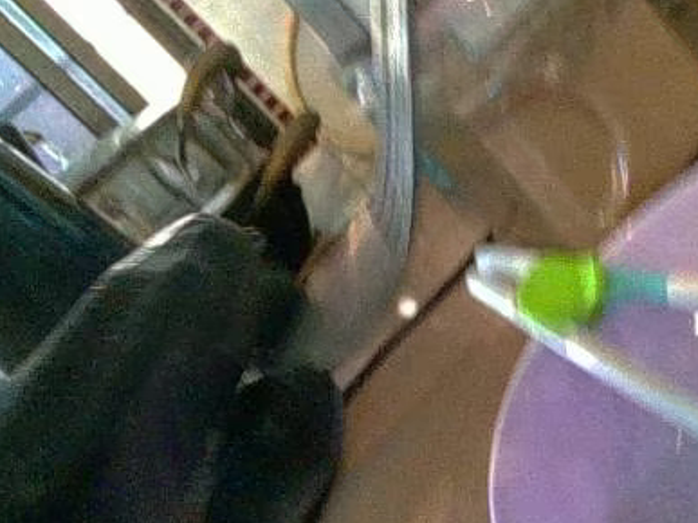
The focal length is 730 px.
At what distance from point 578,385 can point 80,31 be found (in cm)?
75.7

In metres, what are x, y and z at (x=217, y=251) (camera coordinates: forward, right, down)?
(0.090, -0.016, -0.001)

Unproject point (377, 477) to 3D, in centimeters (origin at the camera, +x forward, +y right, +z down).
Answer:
(35.5, 1.5, 10.2)

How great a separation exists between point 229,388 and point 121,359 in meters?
0.022

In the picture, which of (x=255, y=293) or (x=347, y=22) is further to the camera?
(x=347, y=22)

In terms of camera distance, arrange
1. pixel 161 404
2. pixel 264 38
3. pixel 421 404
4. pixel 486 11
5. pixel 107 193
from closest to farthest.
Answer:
pixel 161 404, pixel 486 11, pixel 421 404, pixel 107 193, pixel 264 38

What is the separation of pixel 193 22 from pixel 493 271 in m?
0.636

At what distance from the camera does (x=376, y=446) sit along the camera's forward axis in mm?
379

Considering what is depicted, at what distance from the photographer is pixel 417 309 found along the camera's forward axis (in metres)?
0.468

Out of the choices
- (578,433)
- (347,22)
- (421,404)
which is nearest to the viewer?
(578,433)

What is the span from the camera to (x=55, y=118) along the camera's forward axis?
834 millimetres

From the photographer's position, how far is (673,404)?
0.165m

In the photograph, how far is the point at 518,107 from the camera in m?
0.296

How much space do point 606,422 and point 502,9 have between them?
0.572ft

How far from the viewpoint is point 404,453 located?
0.352m

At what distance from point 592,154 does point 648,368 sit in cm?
14.8

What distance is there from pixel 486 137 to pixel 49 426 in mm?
270

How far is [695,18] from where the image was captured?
0.354 metres

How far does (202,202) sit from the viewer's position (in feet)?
1.744

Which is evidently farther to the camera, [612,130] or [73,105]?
[73,105]

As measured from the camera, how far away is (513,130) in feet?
0.989

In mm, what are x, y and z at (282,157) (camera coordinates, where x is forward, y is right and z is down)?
(498, -45, -72)
